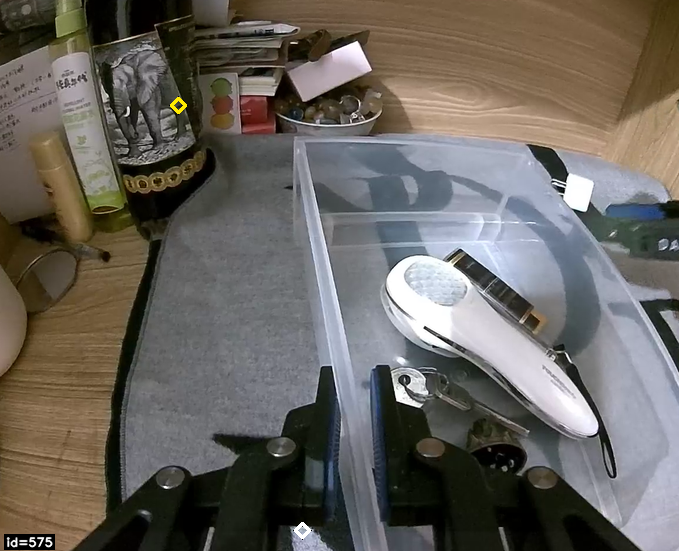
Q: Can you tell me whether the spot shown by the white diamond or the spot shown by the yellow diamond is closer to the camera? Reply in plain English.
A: The spot shown by the white diamond is closest.
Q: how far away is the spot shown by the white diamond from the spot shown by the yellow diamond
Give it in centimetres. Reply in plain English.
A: roughly 24.1 cm
